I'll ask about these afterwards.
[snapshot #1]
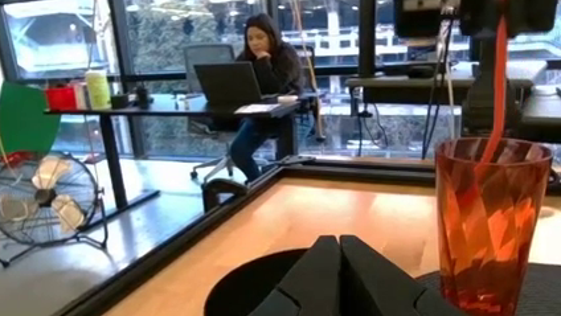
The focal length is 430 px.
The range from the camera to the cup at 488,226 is 0.33 metres.
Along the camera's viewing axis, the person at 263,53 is 2.69 metres out.
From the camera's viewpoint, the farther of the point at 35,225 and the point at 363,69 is the point at 35,225.
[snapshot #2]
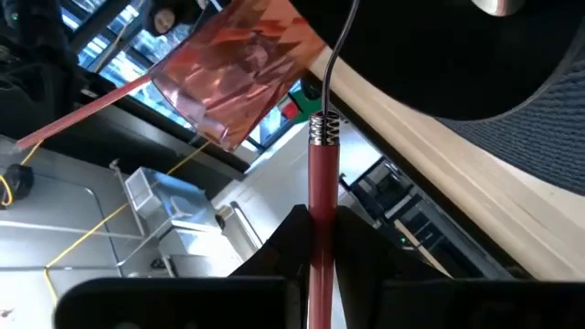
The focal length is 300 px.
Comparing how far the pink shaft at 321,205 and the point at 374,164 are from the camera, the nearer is the pink shaft at 321,205.
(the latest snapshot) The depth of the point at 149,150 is 3.90 metres.
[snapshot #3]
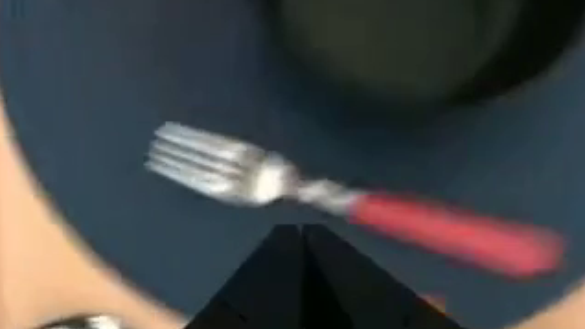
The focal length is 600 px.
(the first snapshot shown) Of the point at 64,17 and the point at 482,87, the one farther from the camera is the point at 64,17.
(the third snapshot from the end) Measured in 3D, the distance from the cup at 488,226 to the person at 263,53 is 2.47 metres.
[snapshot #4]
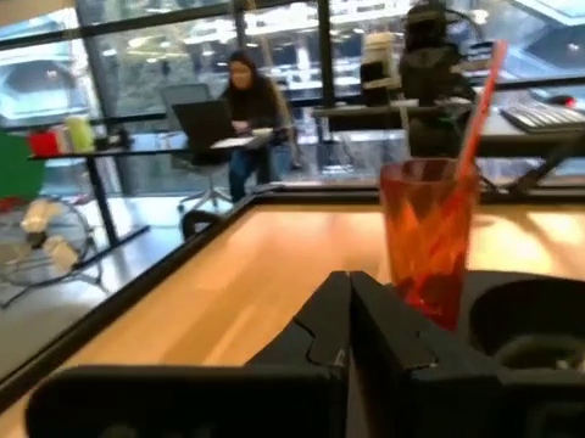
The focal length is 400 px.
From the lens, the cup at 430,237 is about 0.34 metres away.
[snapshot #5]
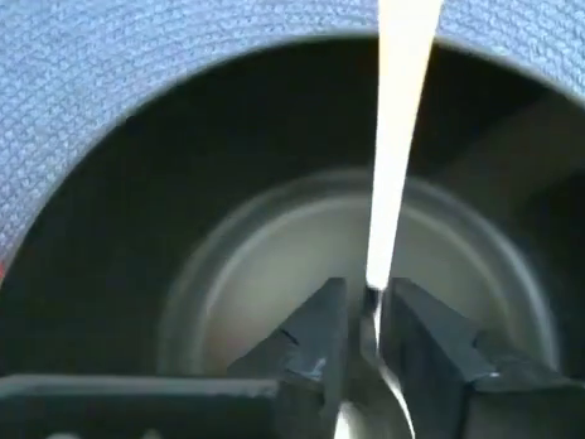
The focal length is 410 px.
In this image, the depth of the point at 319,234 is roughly 0.15 metres.
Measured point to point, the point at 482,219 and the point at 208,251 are 0.10 metres apart.
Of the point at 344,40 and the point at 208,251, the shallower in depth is the point at 344,40.
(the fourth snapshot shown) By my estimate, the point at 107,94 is 3.66 metres from the camera.
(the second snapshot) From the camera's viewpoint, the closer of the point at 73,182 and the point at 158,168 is the point at 73,182.
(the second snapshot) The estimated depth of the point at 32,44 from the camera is 0.34 metres.
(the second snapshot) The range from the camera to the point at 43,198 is 2.79 metres.
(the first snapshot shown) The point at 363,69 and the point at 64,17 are 3.68 metres apart.
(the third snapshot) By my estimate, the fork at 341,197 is 0.30 metres from the camera.
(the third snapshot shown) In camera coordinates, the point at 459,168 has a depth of 0.30 metres.
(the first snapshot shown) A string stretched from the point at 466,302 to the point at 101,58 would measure 4.13 metres.
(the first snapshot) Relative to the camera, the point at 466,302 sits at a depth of 0.35 metres.
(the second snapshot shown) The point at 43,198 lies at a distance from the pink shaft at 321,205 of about 3.63 metres.
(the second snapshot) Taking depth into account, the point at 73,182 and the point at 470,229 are 3.82 metres apart.
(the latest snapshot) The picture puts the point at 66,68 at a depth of 0.18 metres.
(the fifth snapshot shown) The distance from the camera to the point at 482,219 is 0.14 metres.
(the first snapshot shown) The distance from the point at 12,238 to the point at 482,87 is 2.59 metres.
